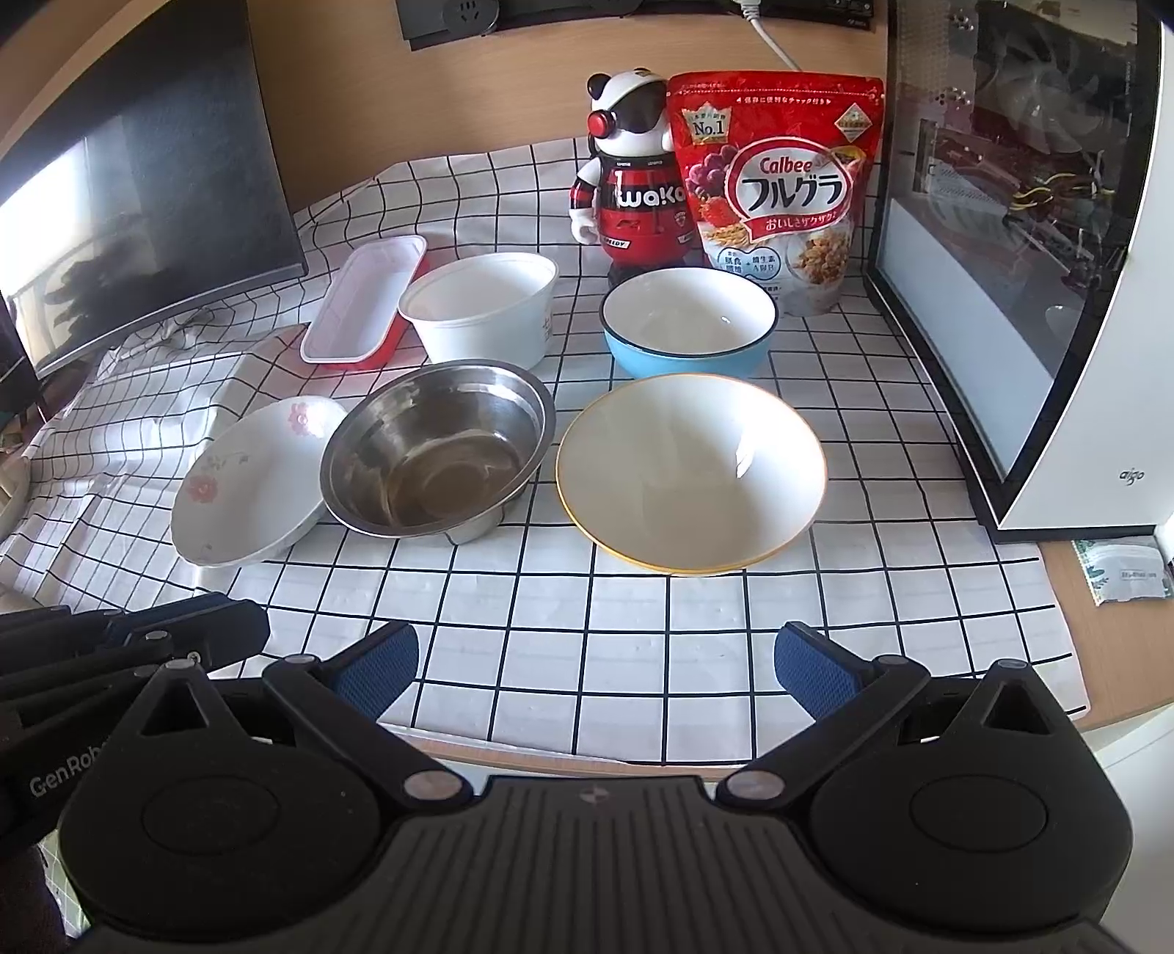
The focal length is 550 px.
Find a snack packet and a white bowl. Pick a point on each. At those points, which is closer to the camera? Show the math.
Snack packet: pixel (776, 153), depth ≈ 41.8 cm
White bowl: pixel (690, 475), depth ≈ 35.8 cm
Comparison: 35.8 < 41.8
Closer: white bowl
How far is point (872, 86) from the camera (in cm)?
35.6
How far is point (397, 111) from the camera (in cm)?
48.9
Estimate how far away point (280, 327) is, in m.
0.566
